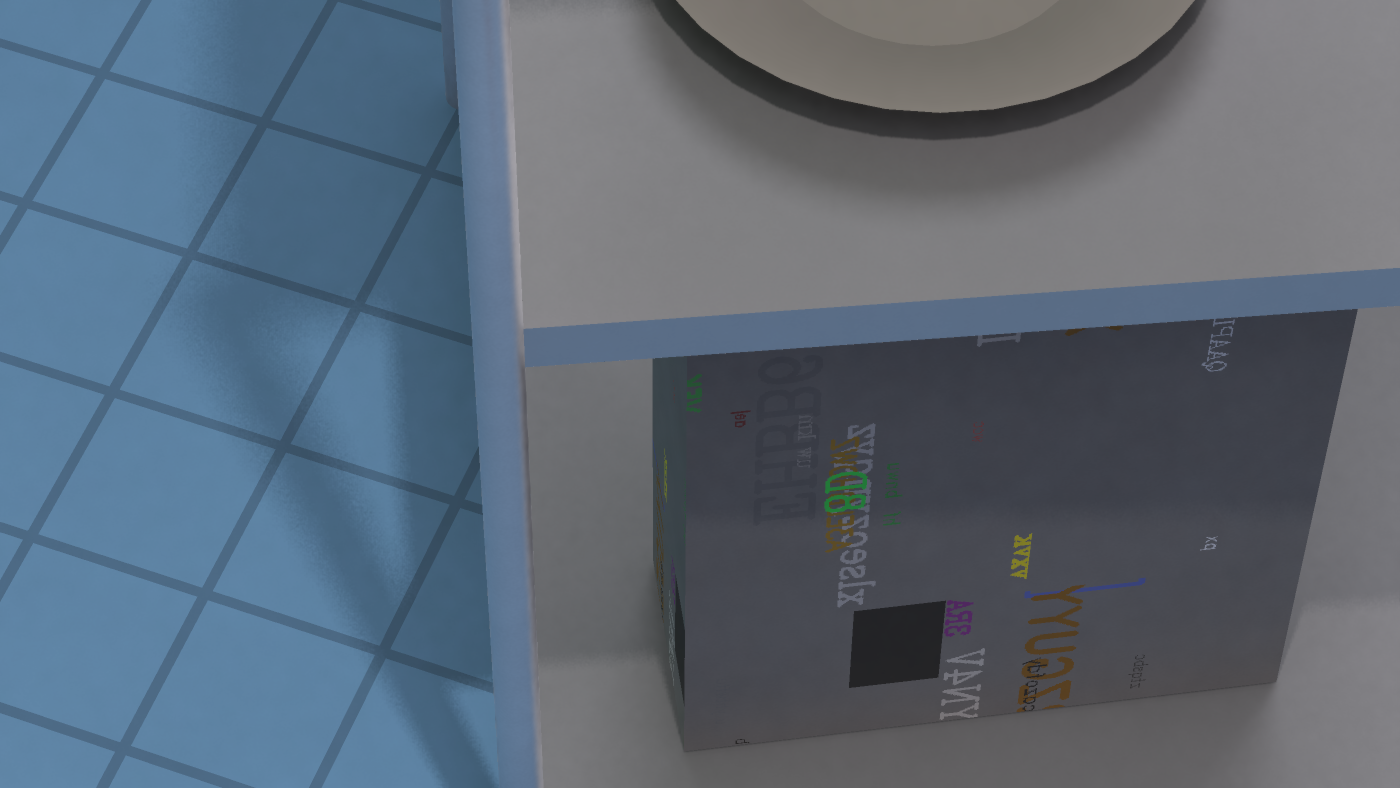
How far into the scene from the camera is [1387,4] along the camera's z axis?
1.034 metres

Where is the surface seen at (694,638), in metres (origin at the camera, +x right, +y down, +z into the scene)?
(-0.001, 0.066, 1.150)

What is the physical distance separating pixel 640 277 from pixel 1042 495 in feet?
0.580

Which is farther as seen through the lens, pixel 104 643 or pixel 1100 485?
pixel 104 643

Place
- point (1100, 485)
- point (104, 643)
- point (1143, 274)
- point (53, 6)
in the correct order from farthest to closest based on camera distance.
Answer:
1. point (53, 6)
2. point (104, 643)
3. point (1100, 485)
4. point (1143, 274)

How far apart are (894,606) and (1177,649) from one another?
90mm

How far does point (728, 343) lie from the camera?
0.987 meters

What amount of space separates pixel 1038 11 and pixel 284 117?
1.266 feet

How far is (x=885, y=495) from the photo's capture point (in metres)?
1.108

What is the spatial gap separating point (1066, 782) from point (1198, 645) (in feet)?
0.173

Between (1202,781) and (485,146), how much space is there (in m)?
0.373

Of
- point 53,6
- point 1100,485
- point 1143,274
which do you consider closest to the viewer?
point 1143,274

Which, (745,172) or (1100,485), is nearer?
(745,172)

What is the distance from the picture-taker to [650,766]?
3.921 feet

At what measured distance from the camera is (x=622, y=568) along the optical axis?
1.234m

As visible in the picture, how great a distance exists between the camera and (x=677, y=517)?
113.0 centimetres

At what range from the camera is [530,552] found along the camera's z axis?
1.045 m

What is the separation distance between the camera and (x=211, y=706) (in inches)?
48.14

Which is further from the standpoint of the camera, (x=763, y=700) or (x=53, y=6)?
(x=53, y=6)

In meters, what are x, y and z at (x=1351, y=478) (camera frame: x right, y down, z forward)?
(0.190, 0.025, 1.254)

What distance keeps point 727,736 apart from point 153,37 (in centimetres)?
32.8

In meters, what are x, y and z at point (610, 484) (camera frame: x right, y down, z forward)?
(-0.026, 0.026, 1.251)

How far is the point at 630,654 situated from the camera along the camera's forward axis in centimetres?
121.7
